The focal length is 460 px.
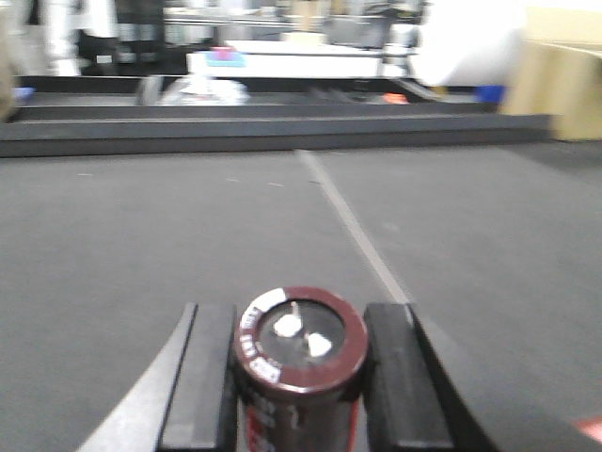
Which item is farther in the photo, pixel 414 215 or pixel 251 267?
pixel 414 215

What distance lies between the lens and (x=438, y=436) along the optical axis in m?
0.080

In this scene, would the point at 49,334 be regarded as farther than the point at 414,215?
No

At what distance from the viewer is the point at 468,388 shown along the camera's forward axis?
0.083 m

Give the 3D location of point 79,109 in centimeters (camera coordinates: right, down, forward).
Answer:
(-51.8, -24.0, 111.1)

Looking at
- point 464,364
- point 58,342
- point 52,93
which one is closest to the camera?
point 464,364

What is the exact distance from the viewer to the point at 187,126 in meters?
1.068

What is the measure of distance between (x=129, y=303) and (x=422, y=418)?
594 millimetres

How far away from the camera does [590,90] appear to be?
1.159 meters

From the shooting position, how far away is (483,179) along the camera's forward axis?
1.040 metres

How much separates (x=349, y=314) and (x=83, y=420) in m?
0.450

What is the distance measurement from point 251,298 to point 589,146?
3.652 feet

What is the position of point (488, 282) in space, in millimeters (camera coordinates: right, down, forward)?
(282, 105, 700)

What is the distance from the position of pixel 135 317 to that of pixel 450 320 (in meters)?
0.406

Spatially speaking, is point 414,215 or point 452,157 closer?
point 414,215

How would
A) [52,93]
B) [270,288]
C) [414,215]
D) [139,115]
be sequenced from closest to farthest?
1. [270,288]
2. [414,215]
3. [139,115]
4. [52,93]

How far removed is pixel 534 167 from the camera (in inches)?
44.18

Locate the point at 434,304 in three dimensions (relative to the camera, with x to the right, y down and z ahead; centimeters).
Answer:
(18.6, 12.9, 64.7)

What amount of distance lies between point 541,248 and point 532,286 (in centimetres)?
12.7

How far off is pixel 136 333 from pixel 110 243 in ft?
0.731

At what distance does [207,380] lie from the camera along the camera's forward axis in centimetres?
8.9

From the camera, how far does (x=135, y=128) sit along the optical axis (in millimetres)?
1013

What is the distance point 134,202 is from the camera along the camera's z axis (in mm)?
862
